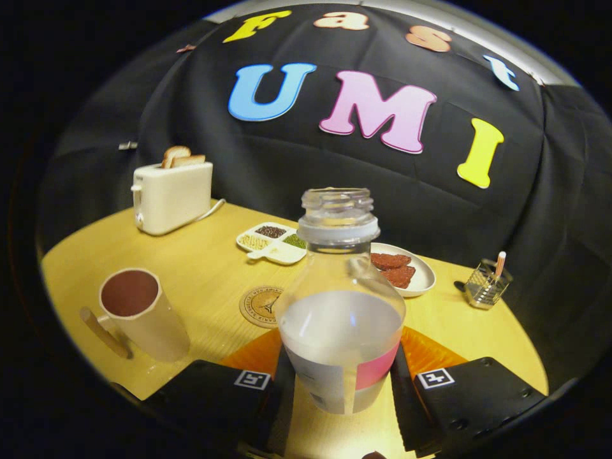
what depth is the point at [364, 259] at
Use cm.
about 8.8 centimeters
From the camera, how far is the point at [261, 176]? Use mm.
about 702 millimeters
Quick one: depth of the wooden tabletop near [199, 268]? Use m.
about 0.340 meters
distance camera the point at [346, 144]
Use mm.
about 605 millimeters
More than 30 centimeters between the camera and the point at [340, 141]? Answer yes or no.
yes
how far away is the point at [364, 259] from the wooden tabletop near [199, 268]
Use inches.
about 13.4 inches
